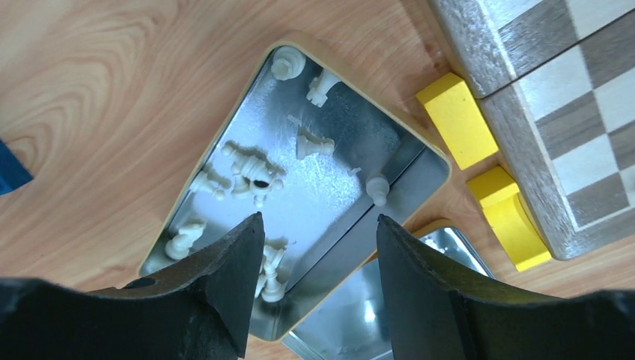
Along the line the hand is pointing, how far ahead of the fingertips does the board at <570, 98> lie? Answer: about 2.5 in
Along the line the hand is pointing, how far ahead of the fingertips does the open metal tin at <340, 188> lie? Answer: about 2.5 in
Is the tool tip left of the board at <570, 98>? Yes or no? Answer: yes
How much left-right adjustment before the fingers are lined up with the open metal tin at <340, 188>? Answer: right 0.5 in
